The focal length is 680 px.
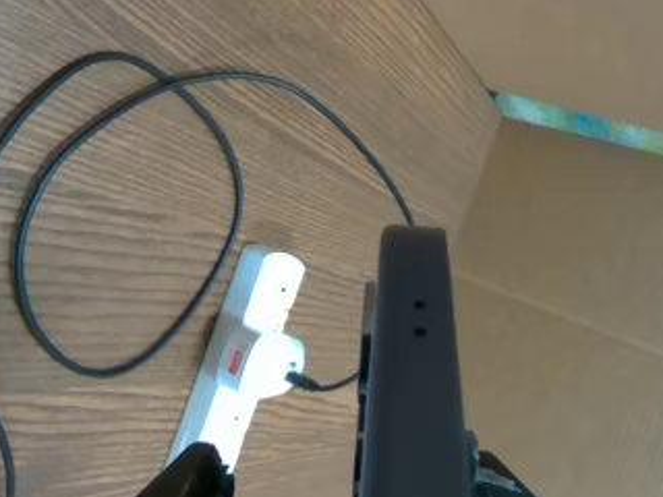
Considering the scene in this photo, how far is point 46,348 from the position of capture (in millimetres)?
391

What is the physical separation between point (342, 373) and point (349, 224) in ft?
0.58

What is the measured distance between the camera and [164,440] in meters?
0.51

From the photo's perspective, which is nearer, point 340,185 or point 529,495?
point 529,495

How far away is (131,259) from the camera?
42.4 centimetres

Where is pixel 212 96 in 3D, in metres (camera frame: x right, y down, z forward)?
(-0.077, -0.098, 0.436)

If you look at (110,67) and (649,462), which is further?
(649,462)

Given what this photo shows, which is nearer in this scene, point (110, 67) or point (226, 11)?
point (110, 67)

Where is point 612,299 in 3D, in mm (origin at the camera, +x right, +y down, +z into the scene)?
(319, 58, 755)

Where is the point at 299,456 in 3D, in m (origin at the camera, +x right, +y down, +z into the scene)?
(-0.032, 0.213, 0.693)

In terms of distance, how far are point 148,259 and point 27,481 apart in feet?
0.50

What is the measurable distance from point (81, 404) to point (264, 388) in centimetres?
12.6

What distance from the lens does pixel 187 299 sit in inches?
18.89

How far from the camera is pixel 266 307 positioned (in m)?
0.51

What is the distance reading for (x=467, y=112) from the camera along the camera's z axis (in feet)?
2.51

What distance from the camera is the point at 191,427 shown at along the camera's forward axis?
0.52m

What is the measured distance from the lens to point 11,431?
391 mm

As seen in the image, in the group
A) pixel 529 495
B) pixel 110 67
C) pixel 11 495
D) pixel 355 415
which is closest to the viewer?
pixel 529 495

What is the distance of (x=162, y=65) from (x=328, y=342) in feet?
1.16

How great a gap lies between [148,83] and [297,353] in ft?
0.74

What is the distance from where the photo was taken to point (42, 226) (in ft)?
1.20

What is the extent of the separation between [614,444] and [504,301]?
199 mm

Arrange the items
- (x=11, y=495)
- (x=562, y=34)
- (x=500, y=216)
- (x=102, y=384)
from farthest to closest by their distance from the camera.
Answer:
(x=500, y=216)
(x=562, y=34)
(x=102, y=384)
(x=11, y=495)
